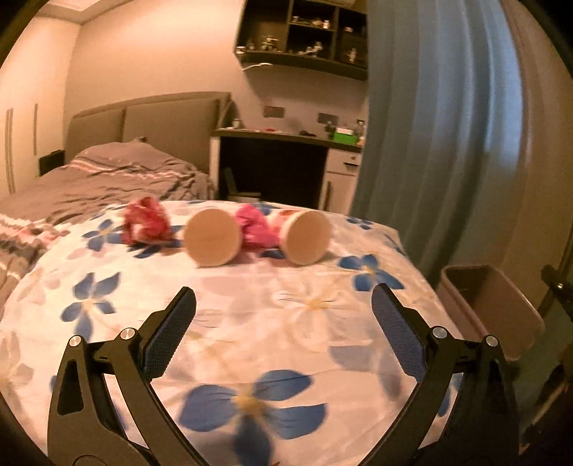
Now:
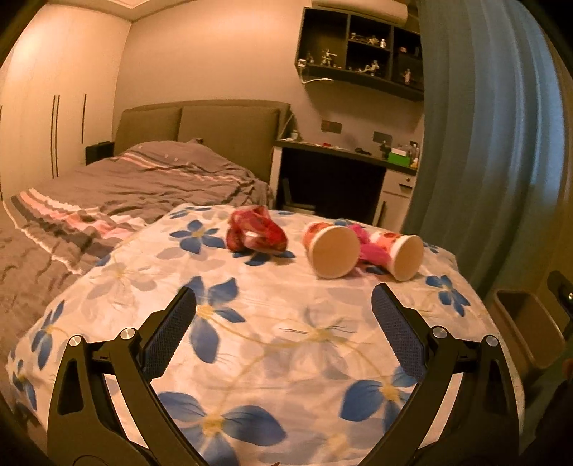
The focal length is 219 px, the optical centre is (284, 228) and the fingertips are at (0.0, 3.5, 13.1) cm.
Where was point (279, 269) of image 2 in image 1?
[164, 259]
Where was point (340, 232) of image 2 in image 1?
[215, 215]
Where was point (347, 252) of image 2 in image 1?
[226, 236]
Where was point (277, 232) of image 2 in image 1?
[158, 221]
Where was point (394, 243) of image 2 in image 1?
[285, 221]
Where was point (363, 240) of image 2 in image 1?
[254, 221]
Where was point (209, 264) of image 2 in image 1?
[105, 260]
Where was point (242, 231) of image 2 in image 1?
[131, 224]
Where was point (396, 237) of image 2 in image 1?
[288, 213]
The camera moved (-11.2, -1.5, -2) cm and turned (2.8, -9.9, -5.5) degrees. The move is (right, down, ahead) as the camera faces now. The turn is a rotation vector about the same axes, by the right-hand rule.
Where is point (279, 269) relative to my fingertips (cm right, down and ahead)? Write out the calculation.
Same point in image 1: (164, 259)
Lens distortion: too large to triangulate
Estimated depth ≈ 30.3 cm
Right of the camera = (x - centre x) × depth / focal length = (279 - 284) × 30.3 / 219 = -0.7 cm
Down from the camera = (y - centre y) × depth / focal length = (269 - 228) × 30.3 / 219 = 5.7 cm
Offset = (right, down, depth) - fingertips = (-0.7, 5.7, 30.3) - (0.0, 3.5, 13.1) = (-0.7, 2.2, 17.2) cm
Is that point where the fingertips would close? no
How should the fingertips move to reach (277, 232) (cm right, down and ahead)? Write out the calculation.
Same point in image 1: (158, 221)
Lens distortion: too large to triangulate
Estimated depth ≈ 30.7 cm
Right of the camera ≈ -1.0 cm
Down from the camera ≈ 0.4 cm
Offset = (right, down, depth) - fingertips = (-1.0, 0.4, 30.7) - (0.0, 3.5, 13.1) = (-1.0, -3.1, 17.6) cm
Is that point where the fingertips would close? no
